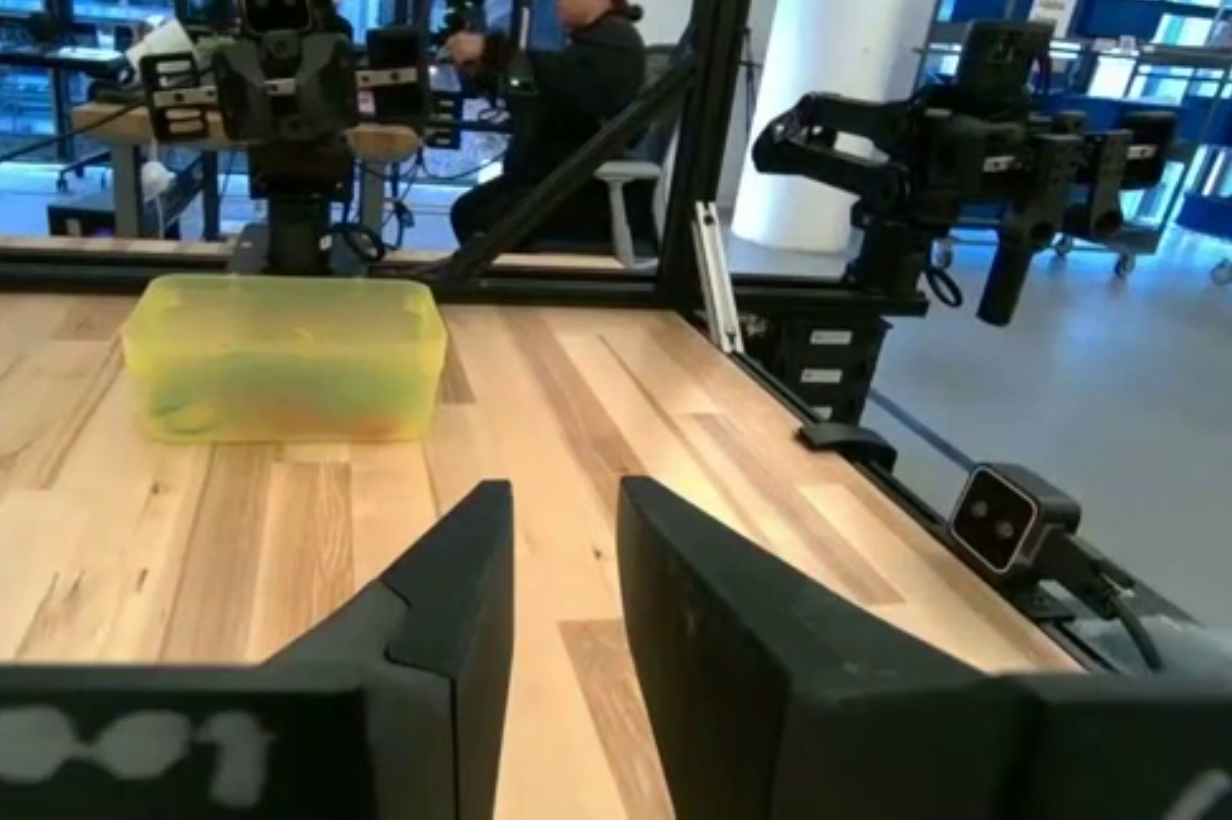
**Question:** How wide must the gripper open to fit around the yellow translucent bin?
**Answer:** Best guess: 17.7 centimeters.

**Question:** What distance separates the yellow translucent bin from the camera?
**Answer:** Somewhere near 46.8 centimeters.

